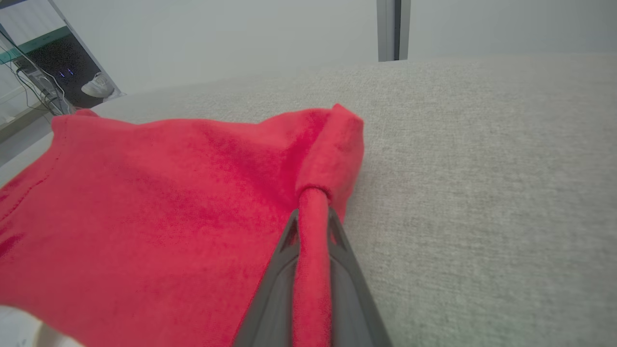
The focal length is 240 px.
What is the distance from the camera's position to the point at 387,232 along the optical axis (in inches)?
4.03

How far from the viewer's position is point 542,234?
8.7 cm

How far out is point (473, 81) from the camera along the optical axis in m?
0.18

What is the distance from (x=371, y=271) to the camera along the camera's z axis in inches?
3.66

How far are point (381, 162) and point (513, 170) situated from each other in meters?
0.06

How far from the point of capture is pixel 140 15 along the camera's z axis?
64.3cm

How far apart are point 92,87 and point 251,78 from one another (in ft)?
5.51

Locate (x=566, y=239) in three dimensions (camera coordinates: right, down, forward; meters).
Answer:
(0.095, 0.017, 0.083)

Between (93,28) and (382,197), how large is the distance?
1.08 m

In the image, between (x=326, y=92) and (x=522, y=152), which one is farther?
(x=326, y=92)

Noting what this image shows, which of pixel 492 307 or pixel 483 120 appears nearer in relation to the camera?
pixel 492 307

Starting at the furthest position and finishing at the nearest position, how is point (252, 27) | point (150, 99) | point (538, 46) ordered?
point (252, 27) → point (538, 46) → point (150, 99)

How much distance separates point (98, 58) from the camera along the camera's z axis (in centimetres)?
80.9

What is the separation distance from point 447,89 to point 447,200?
0.380 ft

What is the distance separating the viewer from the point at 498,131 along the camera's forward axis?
131mm

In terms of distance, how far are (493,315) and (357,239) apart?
0.05 metres

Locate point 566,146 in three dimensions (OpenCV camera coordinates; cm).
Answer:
(12.9, -2.3, 11.3)

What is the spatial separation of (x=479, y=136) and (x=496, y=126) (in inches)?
0.58

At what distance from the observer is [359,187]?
12.3 cm

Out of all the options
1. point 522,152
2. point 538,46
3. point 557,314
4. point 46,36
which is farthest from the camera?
point 46,36

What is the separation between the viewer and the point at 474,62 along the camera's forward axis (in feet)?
0.69

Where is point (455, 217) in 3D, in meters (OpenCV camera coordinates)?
(0.062, 0.010, 0.100)

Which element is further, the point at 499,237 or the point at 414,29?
the point at 414,29
